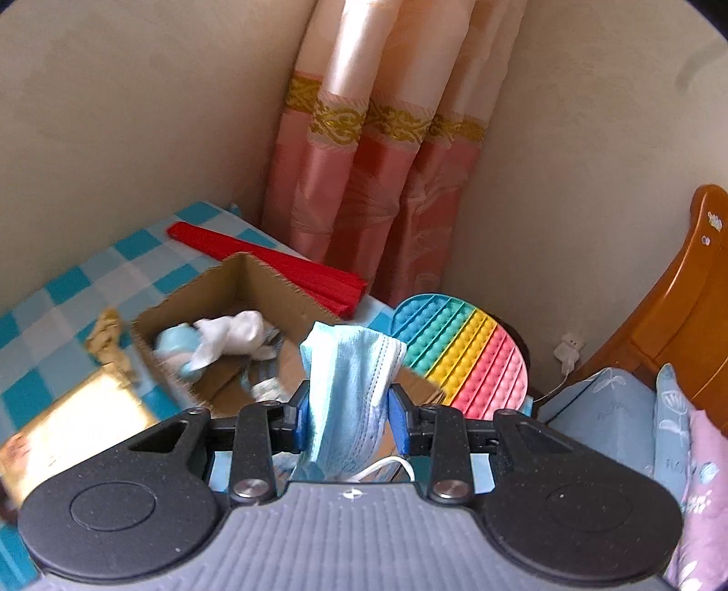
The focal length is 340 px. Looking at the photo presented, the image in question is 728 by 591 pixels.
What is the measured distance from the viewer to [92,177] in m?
0.285

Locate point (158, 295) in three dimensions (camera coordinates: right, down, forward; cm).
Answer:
(-22.1, -2.0, 33.6)

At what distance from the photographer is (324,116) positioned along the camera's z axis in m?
0.387

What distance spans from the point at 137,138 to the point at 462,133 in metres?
0.681

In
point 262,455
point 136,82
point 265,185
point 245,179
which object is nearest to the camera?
point 262,455

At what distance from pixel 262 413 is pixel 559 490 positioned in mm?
77

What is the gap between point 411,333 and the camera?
0.399 metres

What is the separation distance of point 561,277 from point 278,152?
0.878 meters

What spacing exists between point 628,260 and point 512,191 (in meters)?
0.422

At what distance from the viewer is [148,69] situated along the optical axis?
0.258 m

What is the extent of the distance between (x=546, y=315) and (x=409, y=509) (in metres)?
1.136

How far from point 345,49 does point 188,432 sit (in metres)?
0.441

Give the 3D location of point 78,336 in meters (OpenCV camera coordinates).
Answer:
(-0.286, 0.024, 0.265)

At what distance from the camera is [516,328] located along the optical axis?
3.549 feet

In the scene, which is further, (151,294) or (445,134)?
(445,134)

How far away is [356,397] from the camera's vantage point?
127 mm

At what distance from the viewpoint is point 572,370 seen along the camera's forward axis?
0.953 meters

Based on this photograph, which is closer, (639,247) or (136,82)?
(136,82)

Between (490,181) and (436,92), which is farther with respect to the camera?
(490,181)

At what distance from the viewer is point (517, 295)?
1022 mm

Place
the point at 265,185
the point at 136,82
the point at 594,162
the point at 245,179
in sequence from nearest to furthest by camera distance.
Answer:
the point at 136,82
the point at 245,179
the point at 265,185
the point at 594,162

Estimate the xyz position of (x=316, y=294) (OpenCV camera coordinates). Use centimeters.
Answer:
(-4.3, -2.1, 39.0)

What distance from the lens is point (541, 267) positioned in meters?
0.930
